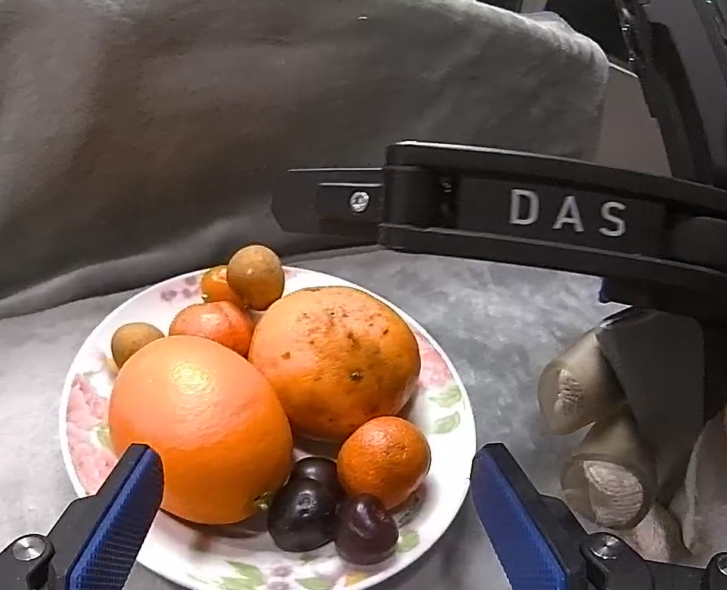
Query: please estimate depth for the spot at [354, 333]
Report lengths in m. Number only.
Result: 0.191
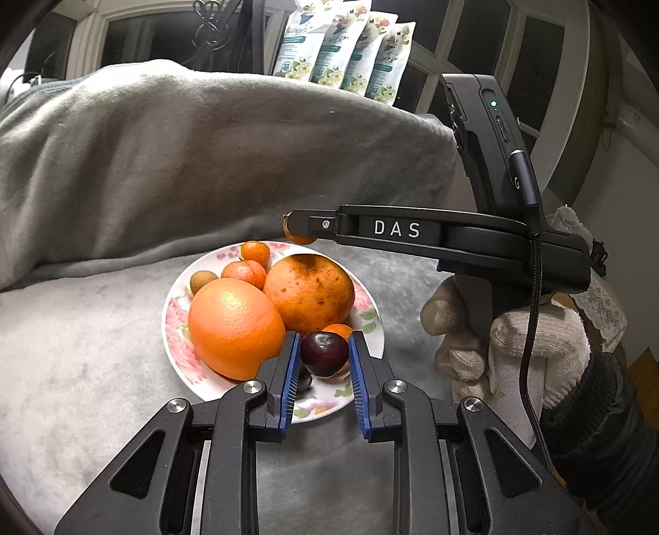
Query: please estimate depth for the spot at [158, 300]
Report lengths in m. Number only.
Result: 0.201
